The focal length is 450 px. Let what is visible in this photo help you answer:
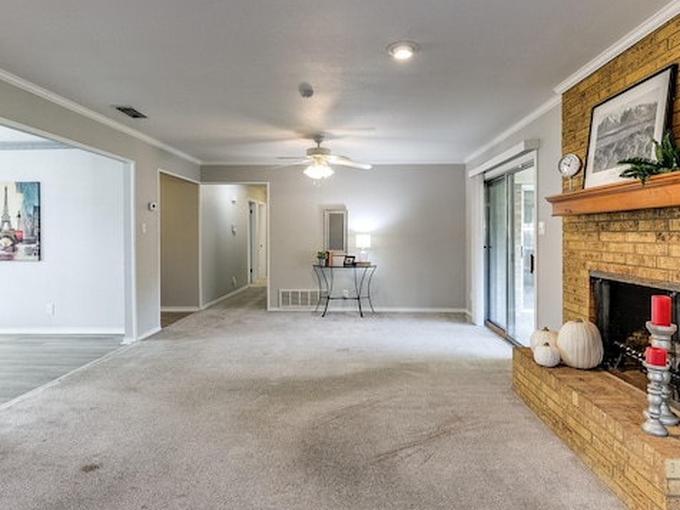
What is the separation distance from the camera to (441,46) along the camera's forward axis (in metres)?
2.79

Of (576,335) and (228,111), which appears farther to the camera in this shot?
(228,111)

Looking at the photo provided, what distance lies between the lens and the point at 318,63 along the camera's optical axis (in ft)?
9.96

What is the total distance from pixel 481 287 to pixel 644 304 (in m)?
3.47

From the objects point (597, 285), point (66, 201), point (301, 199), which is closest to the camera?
point (597, 285)

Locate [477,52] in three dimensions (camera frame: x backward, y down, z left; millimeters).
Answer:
(-2893, -1299, -878)

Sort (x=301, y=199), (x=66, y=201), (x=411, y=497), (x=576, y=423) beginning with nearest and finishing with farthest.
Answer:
(x=411, y=497)
(x=576, y=423)
(x=66, y=201)
(x=301, y=199)

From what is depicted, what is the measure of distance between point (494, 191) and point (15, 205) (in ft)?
20.2

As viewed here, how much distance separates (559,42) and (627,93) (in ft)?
1.70

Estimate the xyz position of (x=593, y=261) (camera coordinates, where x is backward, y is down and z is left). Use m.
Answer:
(-3.19, 0.04, -1.77)

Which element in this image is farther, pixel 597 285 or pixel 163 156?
pixel 163 156

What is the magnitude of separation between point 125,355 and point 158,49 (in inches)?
123

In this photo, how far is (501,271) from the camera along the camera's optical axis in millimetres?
5788

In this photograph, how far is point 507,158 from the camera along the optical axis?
195 inches

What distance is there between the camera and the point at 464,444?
2.67m

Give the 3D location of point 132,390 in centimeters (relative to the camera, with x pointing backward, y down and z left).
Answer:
(-359, 108, 167)

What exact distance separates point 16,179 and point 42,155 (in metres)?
0.44

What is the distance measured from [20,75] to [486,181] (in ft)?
17.2

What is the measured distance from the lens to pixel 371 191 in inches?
283

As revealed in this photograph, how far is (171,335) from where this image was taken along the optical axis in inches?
216

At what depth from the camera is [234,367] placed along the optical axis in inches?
166

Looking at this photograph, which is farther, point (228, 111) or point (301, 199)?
point (301, 199)

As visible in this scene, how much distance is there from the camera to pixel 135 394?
3.50 m
